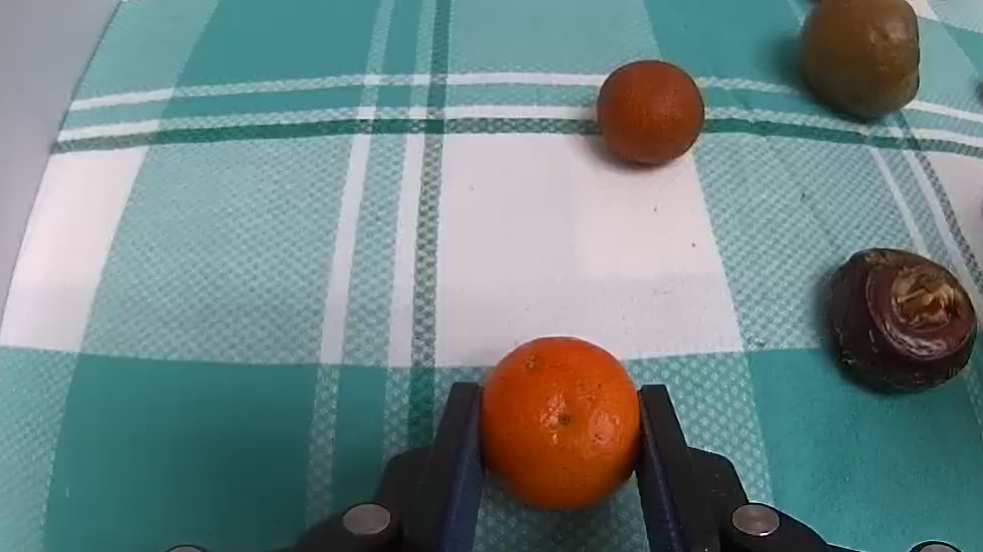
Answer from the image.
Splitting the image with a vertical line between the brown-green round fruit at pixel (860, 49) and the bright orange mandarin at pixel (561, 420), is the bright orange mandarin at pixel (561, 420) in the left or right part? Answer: left
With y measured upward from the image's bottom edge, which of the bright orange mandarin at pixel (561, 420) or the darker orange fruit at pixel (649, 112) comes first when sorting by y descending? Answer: the darker orange fruit
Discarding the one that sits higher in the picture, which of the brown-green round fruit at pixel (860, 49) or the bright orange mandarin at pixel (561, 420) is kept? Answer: the bright orange mandarin
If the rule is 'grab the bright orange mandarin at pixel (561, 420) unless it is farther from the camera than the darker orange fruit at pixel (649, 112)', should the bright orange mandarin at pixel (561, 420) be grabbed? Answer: yes
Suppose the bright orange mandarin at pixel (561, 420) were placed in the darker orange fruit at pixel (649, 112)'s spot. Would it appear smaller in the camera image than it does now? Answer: yes
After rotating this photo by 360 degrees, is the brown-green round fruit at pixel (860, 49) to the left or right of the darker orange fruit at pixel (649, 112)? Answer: right
